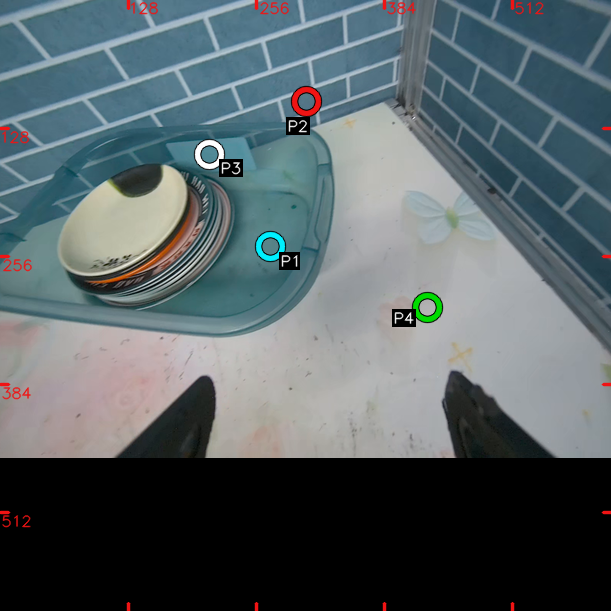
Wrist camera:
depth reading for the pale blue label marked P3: 38.9 cm.
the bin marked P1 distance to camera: 34.3 cm.
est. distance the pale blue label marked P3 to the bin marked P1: 16.0 cm.
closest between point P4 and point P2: Point P4.
